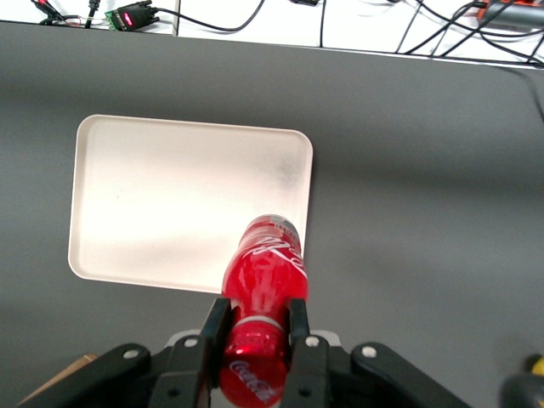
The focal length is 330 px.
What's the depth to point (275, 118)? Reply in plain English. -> 51.8 centimeters from the camera.
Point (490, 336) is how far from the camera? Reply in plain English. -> It's 51.8 centimeters away.
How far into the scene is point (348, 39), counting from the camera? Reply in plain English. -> The camera is 54.0 centimeters from point (348, 39).
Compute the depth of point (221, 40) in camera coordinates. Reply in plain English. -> The depth is 51.9 centimeters.
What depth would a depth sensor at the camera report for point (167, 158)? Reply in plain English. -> Somewhere near 52.5 centimeters.
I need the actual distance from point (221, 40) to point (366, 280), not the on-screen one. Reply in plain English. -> Just about 44.8 centimeters.
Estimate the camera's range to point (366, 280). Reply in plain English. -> It's roughly 52.2 centimeters from the lens.
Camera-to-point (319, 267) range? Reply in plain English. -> That's 52.4 centimeters.
